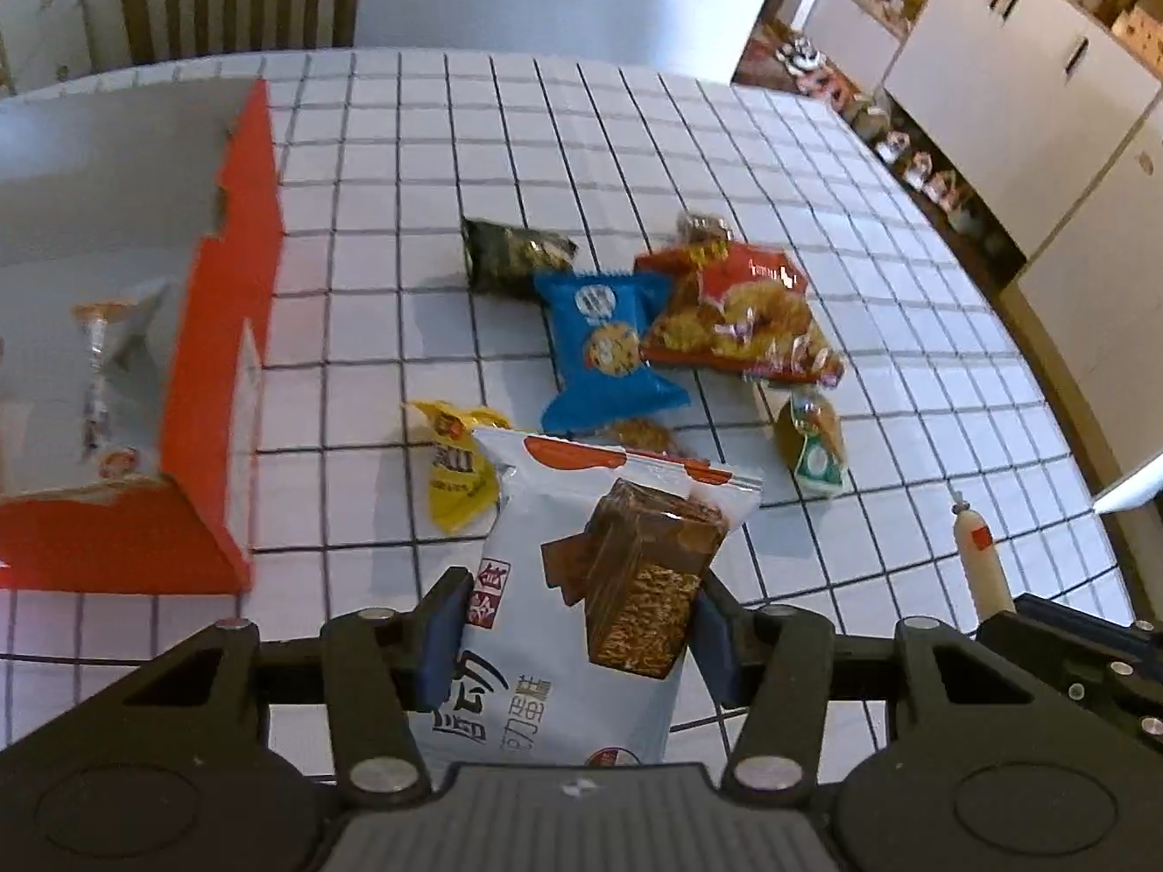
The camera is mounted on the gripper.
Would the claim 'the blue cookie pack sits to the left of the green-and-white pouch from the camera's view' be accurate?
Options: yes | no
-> yes
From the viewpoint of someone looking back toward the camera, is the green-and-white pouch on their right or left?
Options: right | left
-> left
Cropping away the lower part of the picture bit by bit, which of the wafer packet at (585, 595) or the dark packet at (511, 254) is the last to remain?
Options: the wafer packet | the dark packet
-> the dark packet
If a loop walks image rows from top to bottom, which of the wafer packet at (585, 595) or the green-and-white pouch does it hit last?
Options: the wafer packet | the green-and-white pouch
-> the wafer packet
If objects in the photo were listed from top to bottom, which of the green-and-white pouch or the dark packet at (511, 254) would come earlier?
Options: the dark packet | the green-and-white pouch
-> the dark packet
